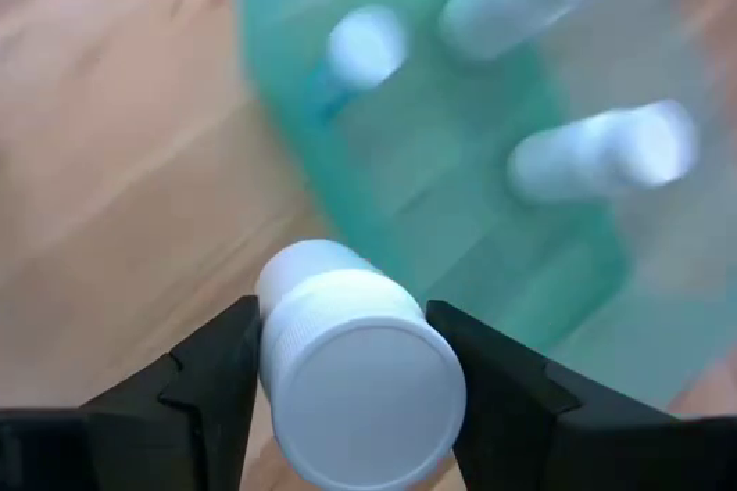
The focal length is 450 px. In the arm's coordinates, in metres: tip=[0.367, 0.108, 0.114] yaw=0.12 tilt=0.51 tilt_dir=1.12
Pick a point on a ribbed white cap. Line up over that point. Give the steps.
Ribbed white cap: pixel (318, 318)
Spot straight below the gripper: (348, 323)
Gap right in the picture ≈ -0.016 m
Gap up in the picture ≈ 0.004 m
Picture right, in the arm's axes = (cos(yaw), sin(yaw)) = (cos(0.12), sin(0.12)) = (0.993, 0.120)
Picture up, in the arm's axes = (-sin(yaw), cos(yaw)) = (-0.120, 0.993)
Move = gap right × picture right + gap up × picture up = -0.016 × (0.993, 0.120) + 0.004 × (-0.120, 0.993) = (-0.016, 0.002) m
New position = tip + move = (0.367, 0.108) + (-0.016, 0.002) = (0.351, 0.110) m
Distance to move = √((-0.016)² + 0.002²) = 0.016 m
Lined up already (within 0.02 m)? 0.016 < 0.02, so yes
